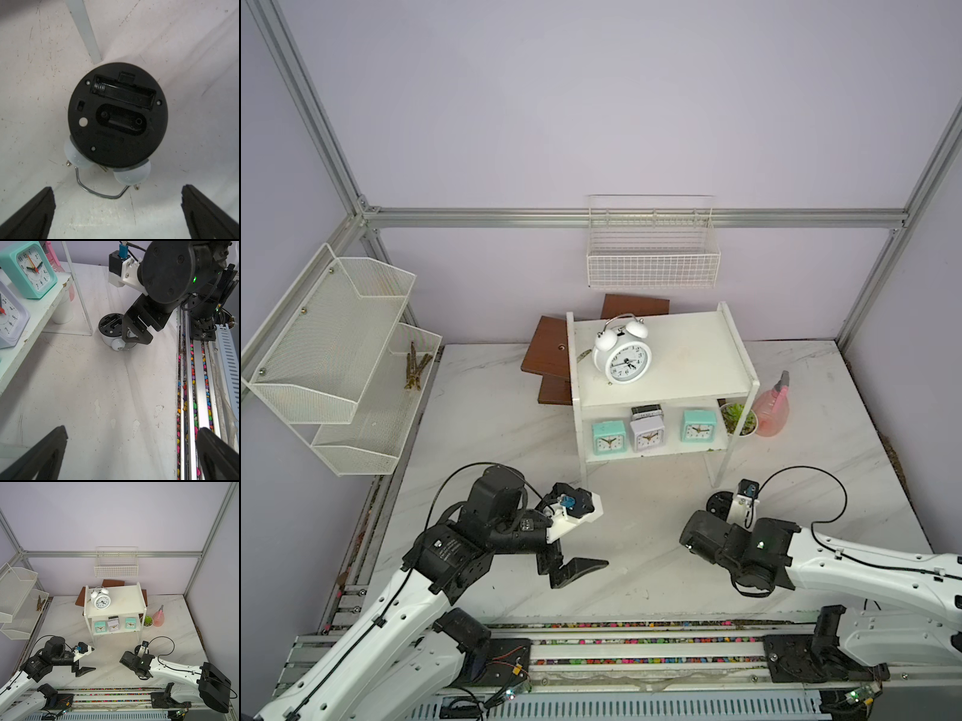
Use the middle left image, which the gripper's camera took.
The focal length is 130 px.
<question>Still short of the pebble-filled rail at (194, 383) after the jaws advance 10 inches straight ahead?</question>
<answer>no</answer>
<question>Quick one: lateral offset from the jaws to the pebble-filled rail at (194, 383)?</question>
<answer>5.8 inches to the right</answer>
